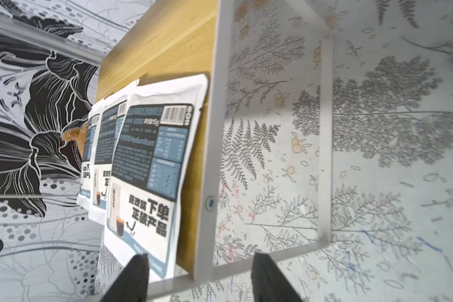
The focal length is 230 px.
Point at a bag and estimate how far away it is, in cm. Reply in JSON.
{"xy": [112, 116], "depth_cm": 23.3}
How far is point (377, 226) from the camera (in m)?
0.19
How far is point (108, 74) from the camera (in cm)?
30.2
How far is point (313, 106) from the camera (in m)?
0.25
